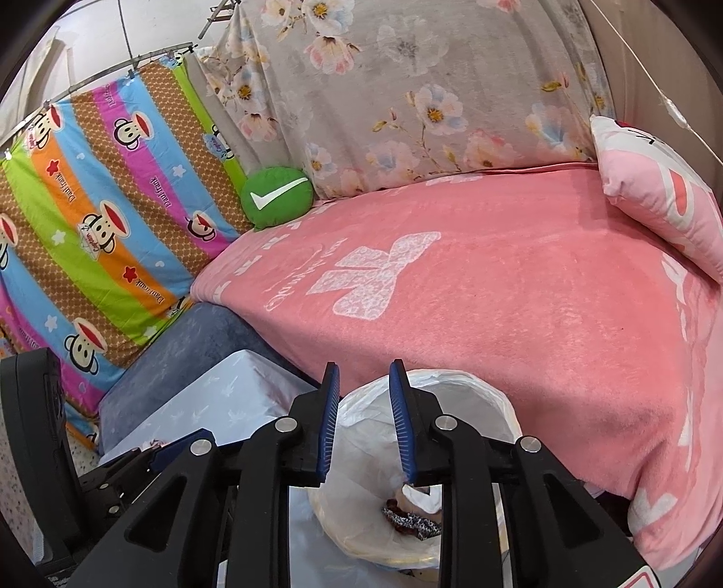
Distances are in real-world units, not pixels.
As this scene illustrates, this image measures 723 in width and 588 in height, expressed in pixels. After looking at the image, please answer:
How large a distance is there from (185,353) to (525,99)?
126.2cm

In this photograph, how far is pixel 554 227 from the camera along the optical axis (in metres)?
0.42

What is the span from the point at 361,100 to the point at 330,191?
0.48 metres

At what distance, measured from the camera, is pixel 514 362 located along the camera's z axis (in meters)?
0.29

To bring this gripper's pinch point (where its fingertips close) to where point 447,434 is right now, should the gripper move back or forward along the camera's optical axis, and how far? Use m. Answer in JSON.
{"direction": "back", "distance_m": 0.054}

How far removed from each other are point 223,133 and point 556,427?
154.5 cm

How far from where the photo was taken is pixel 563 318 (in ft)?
0.96

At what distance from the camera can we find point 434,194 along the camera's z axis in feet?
2.50

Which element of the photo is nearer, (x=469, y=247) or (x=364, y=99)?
(x=469, y=247)

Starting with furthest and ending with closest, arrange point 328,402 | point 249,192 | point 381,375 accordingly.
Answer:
point 249,192 > point 381,375 > point 328,402

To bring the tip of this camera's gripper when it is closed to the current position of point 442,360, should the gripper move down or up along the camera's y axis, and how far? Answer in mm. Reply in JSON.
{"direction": "down", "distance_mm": 35}

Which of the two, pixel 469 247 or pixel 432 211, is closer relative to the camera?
pixel 469 247

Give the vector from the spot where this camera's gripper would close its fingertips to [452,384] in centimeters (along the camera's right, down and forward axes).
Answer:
(11.3, 6.5, 20.5)

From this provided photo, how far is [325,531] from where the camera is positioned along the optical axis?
22.5cm

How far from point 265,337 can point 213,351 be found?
0.20 meters

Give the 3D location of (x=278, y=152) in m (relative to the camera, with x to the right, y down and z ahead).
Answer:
(-0.403, -0.725, 1.153)

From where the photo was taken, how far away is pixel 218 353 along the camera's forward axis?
81.3cm

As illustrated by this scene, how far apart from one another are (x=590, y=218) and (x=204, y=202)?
4.487 feet

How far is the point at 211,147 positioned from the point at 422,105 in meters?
0.96

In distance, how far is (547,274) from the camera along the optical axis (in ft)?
1.17

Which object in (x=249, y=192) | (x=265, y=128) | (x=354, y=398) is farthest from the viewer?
(x=249, y=192)

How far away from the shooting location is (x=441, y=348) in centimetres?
35.1

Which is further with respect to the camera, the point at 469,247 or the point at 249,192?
the point at 249,192

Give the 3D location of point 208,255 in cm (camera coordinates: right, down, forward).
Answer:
(-70.1, -22.2, 112.1)

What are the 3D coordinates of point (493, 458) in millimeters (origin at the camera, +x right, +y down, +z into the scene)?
(40, 47, 70)

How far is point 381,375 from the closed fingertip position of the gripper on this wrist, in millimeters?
324

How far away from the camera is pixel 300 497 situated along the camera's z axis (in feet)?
0.93
